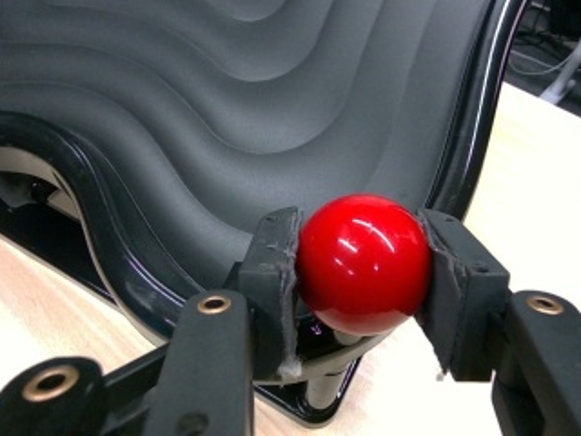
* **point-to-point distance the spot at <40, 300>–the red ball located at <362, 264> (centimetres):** 21.8
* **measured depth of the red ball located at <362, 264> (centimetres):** 8.3
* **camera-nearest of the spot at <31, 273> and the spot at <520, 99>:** spot at <31, 273>
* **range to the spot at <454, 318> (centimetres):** 7.4
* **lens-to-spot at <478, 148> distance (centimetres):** 13.5
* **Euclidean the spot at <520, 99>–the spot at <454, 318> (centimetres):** 37.8
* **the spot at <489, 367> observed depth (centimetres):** 7.4
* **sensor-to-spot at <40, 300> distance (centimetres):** 23.2
